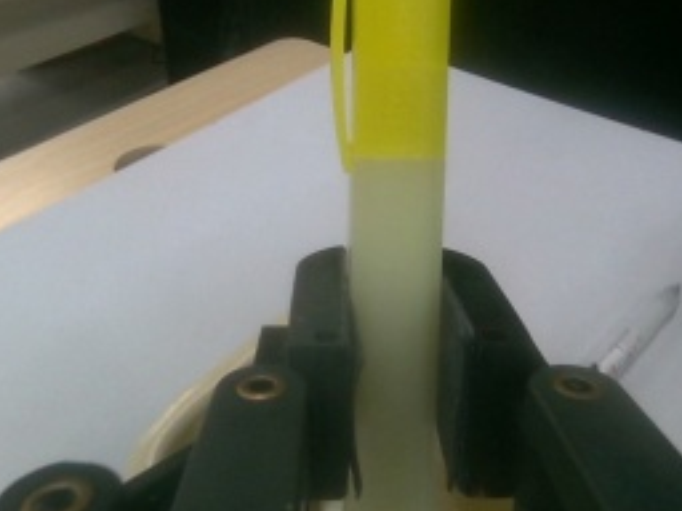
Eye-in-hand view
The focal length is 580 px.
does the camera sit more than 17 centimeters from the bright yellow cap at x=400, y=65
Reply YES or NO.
NO
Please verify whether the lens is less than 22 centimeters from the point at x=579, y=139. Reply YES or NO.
NO
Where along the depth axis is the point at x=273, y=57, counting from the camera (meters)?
0.561 meters
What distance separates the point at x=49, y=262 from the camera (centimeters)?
30.7 centimeters
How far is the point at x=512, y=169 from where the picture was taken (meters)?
0.392 meters
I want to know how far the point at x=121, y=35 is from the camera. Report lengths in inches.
80.2 inches
